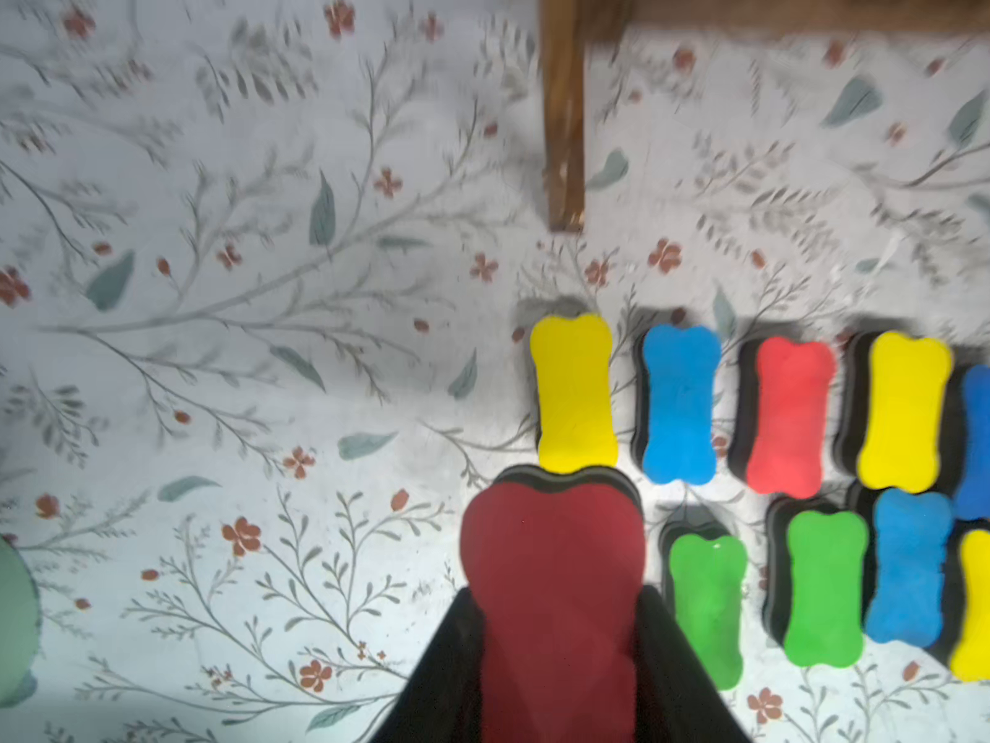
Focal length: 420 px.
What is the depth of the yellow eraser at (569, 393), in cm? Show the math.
True size ≈ 3.3 cm
Edge pixels: (539, 396), (609, 391)
Size in the image = √((609 − 539)² + (396 − 391)²) = 70 px
Depth = focal length × true size / size in the image = 420 × 3.3 / 70 = 19.8 cm
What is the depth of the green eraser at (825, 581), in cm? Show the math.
True size ≈ 6.9 cm
Edge pixels: (823, 663), (827, 513)
Size in the image = √((827 − 823)² + (663 − 513)²) = 150 px
Depth = focal length × true size / size in the image = 420 × 6.9 / 150 = 19.3 cm
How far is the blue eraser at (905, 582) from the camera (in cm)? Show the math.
True size ≈ 6.7 cm
Edge pixels: (900, 640), (915, 495)
Size in the image = √((915 − 900)² + (640 − 495)²) = 146 px
Depth = focal length × true size / size in the image = 420 × 6.7 / 146 = 19.3 cm
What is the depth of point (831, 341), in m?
0.215
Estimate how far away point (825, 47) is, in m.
0.210
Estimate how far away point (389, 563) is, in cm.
21.5
